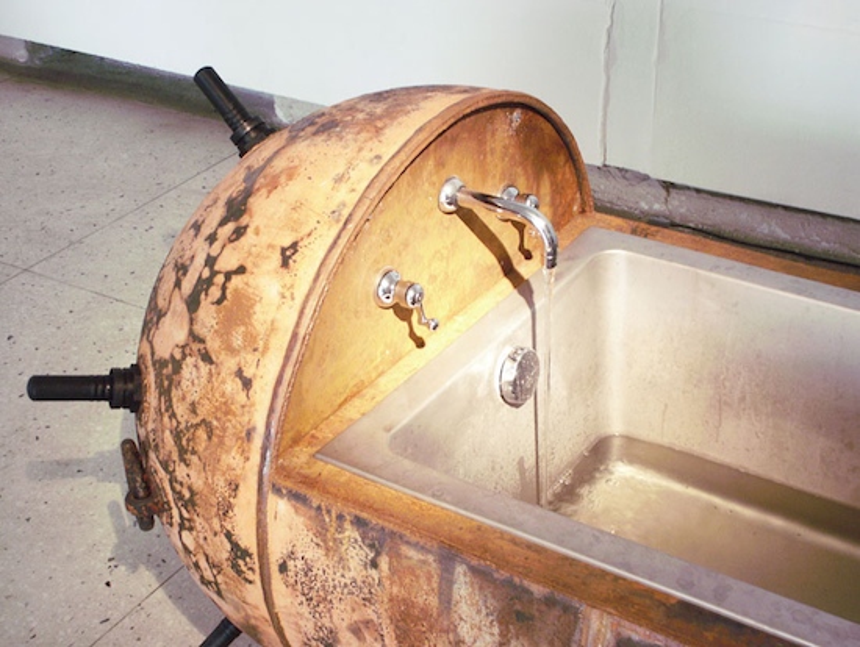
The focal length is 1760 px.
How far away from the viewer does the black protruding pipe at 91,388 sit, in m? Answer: Approximately 2.520 m
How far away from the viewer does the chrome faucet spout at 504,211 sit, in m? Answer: Approximately 2.646 m
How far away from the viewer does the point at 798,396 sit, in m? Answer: Approximately 2.861 m
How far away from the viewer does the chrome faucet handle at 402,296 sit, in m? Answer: Approximately 2.564 m
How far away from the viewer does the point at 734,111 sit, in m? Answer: Approximately 3.908 m
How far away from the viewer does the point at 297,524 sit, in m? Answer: Approximately 2.375 m
